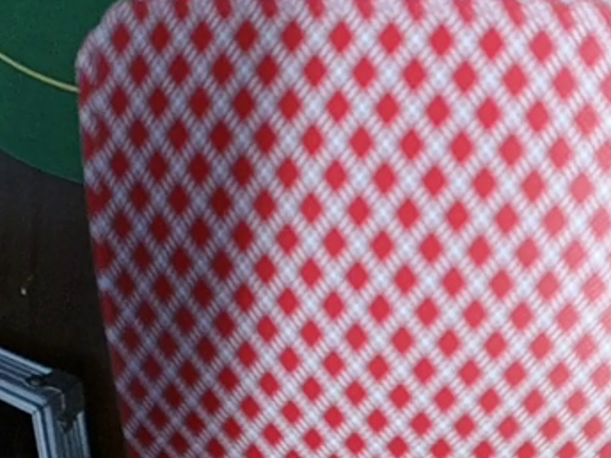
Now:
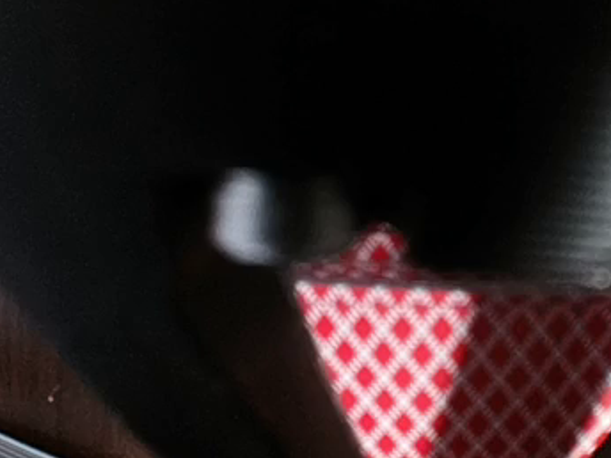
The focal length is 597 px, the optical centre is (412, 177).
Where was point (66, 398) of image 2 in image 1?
[40, 289]
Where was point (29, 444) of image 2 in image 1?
out of view
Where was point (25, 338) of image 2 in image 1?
out of view
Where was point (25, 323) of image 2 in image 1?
out of view
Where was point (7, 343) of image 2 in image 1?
out of view
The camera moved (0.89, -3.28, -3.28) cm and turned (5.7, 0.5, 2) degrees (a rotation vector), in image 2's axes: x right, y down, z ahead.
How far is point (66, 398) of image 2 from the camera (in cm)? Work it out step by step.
Match in image 1: (40, 289)
Lens distortion: too large to triangulate
Estimated depth ≈ 25.2 cm
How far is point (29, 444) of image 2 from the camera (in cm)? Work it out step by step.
Match in image 1: out of view, so can't triangulate
Estimated depth ≈ 25.6 cm
